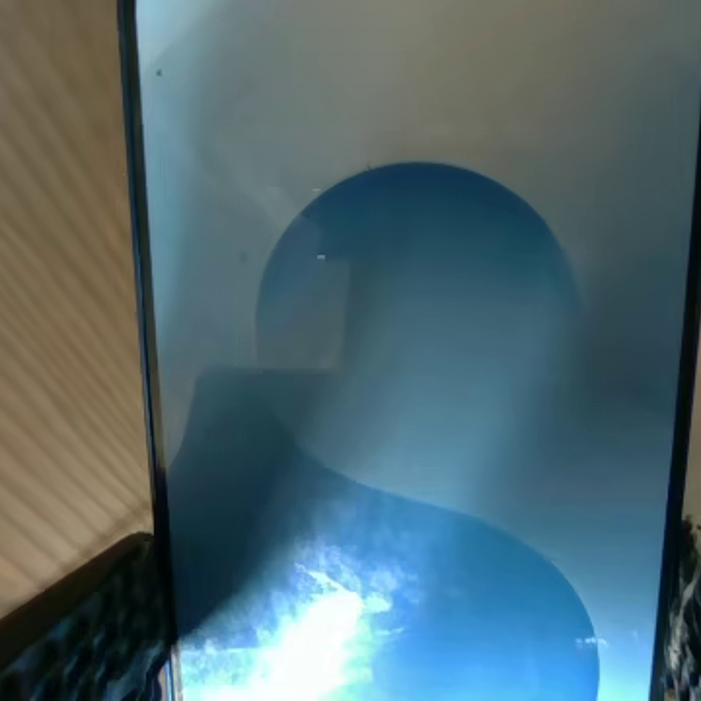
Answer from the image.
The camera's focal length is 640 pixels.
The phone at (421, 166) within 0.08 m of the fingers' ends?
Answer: Yes.
